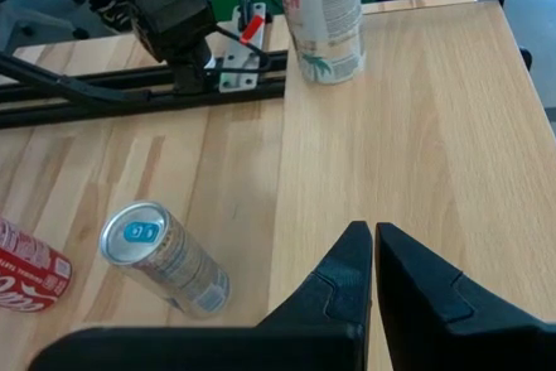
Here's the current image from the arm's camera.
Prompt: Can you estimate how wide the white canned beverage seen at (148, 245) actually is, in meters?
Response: 0.049 m

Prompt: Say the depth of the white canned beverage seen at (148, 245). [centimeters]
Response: 29.1 cm

